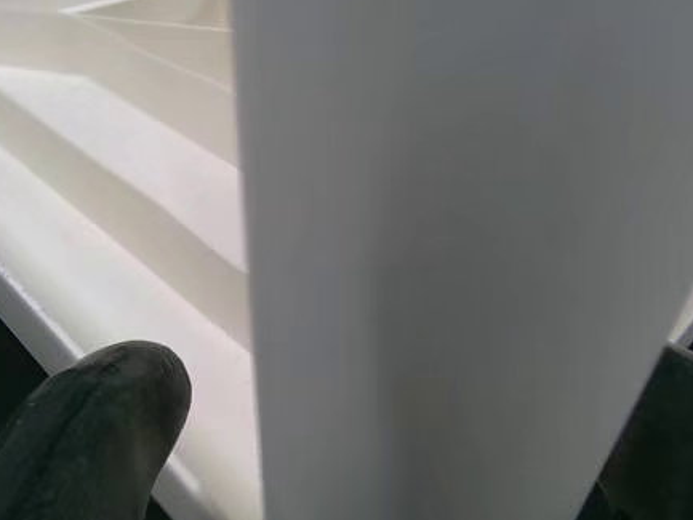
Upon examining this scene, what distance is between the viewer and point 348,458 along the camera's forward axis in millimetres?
67

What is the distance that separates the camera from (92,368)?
0.076 metres

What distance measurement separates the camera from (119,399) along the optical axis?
7.1 centimetres

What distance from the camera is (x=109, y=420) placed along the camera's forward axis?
0.068m

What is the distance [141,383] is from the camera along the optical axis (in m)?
0.076

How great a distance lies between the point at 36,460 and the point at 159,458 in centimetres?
2.3

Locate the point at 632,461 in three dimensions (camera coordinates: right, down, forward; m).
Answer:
(0.032, 0.022, 0.072)

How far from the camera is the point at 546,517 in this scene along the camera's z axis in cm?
7.0

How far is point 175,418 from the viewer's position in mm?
83

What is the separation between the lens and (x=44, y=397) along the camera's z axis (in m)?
0.068

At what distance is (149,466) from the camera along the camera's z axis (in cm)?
8.0

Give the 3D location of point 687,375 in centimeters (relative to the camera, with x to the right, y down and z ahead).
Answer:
(3.8, 1.3, 7.4)

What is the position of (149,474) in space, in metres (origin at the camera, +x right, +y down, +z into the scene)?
(-0.025, 0.027, 0.080)
